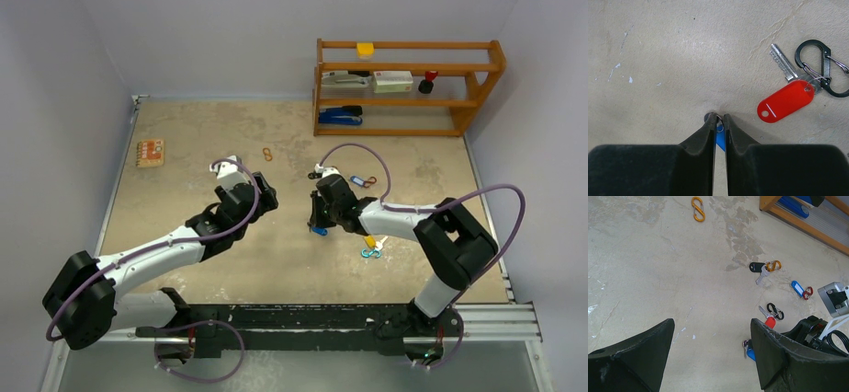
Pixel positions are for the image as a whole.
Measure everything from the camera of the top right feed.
* **camera-to-spot at (664, 63) distance:** 6.3 inches
* **the blue-headed key at (720, 138) camera range:** 6.1 inches
* **the spot at (718, 71) or the black carabiner at (818, 67) nearer camera:** the black carabiner at (818, 67)
